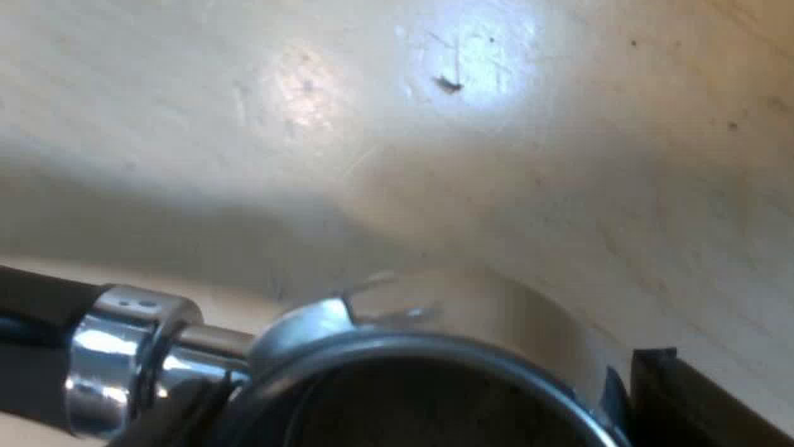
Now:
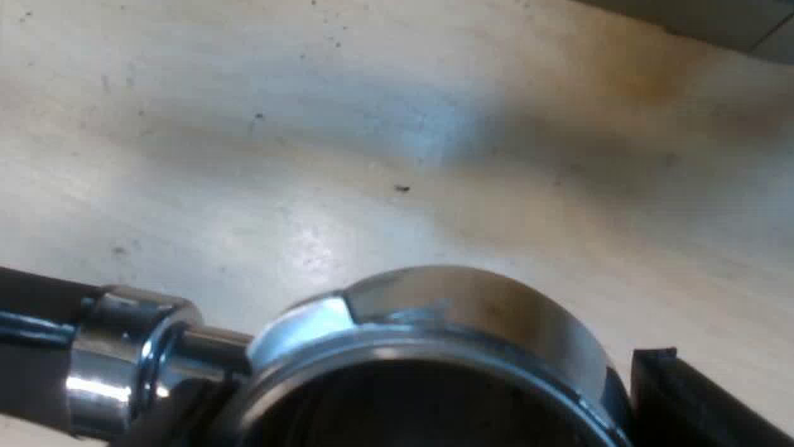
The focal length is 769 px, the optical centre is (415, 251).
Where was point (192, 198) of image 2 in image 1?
[82, 33]
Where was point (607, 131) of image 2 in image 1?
out of view
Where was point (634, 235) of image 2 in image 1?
out of view
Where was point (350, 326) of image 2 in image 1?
moved
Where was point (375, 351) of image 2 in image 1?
moved
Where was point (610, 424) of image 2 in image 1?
on the gripper
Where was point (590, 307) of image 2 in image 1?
[736, 349]
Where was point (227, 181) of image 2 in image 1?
[144, 12]
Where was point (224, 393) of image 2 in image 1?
on the gripper
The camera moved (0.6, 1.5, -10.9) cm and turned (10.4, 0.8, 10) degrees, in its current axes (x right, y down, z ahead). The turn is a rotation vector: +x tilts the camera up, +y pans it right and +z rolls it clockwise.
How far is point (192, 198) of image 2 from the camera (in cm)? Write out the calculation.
In image 1: (82, 33)
Lens distortion: small
With the camera's turn undone = (82, 33) rotated by (-10.4, -0.8, -10) degrees = (58, 236)
Parallax in x = 58 − 192 = -134 px
Pixels from centre = 58 − 415 = -357 px
Depth = (focal length × move right − pixels from centre × move ahead) ÷ parallax = (769 × 0.6 − (-357) × (-10.9)) ÷ (-134) = (461.4 − 3891.3) ÷ (-134) = -3429.9 ÷ (-134) = 25.6 cm
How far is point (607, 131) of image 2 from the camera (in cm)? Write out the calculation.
In image 1: out of view, so can't triangulate
Depth by eye ≈ 23.7 cm
